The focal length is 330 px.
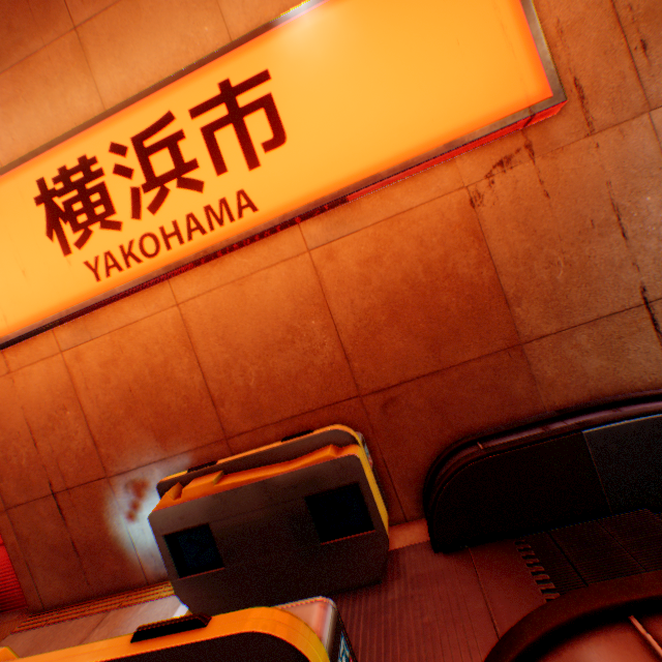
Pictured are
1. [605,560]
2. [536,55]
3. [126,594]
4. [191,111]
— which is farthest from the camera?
[126,594]

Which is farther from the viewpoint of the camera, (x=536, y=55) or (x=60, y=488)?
(x=60, y=488)

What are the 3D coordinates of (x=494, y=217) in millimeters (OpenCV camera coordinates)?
(1448, -1000, 2924)

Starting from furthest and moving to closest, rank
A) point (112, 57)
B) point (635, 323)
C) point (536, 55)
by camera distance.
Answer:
point (112, 57) → point (635, 323) → point (536, 55)

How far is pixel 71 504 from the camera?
382 centimetres

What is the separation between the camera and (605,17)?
2.69 meters

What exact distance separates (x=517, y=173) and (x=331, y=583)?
378cm

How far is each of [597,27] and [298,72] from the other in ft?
8.14

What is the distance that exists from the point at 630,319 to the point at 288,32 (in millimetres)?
3851

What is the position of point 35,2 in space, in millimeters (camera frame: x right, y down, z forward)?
(-3077, -3422, 3449)

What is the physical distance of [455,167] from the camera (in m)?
2.94

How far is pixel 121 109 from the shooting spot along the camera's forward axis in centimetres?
318

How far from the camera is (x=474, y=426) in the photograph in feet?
10.1

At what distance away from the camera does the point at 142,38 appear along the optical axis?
3301 mm

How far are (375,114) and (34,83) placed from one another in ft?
12.1

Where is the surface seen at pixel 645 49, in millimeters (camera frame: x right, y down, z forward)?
(2535, -2269, 2664)

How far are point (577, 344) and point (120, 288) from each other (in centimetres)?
432

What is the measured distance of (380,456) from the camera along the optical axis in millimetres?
3232

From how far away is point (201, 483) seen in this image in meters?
2.82

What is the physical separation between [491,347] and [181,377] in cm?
310

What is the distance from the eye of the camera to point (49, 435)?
381 cm

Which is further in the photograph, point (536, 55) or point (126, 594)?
point (126, 594)

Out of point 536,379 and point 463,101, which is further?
point 536,379
